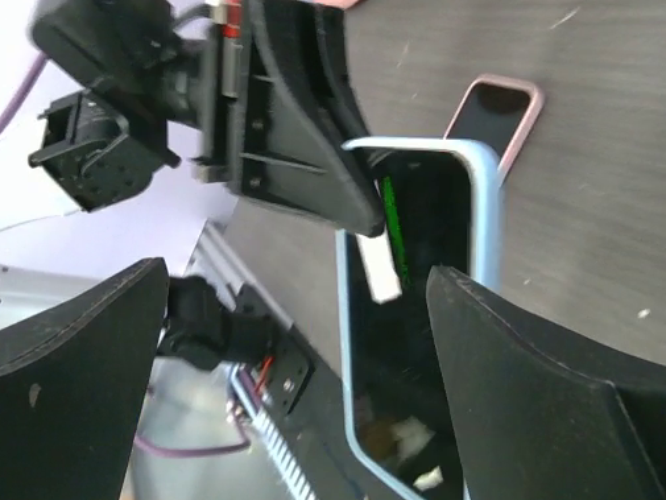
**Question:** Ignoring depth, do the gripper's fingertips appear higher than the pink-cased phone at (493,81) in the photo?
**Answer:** no

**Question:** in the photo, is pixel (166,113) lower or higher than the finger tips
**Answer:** higher

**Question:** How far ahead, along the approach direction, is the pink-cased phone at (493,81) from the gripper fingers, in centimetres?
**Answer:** approximately 28.7 cm

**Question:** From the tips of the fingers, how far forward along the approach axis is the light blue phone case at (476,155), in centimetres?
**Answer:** approximately 5.0 cm

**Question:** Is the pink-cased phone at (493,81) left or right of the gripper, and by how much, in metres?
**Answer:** right: 0.163 m

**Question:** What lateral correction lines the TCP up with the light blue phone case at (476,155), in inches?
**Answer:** right: 2.5 in

